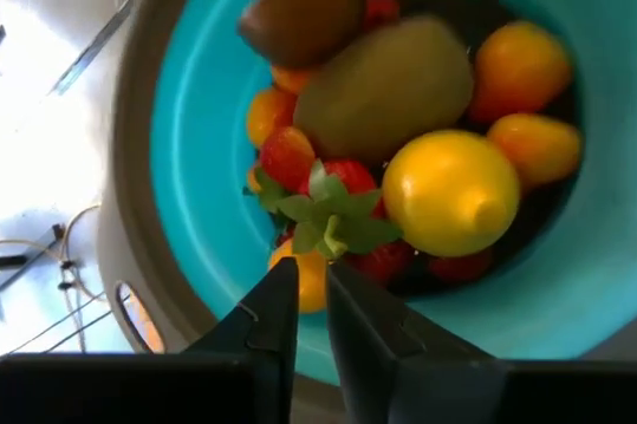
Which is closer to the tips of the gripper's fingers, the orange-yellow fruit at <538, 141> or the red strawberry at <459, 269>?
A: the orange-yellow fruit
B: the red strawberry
B

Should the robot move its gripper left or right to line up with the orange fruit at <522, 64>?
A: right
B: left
A

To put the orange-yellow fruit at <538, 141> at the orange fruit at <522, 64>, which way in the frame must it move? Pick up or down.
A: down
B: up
B

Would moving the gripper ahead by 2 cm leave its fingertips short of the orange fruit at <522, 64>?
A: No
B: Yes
B

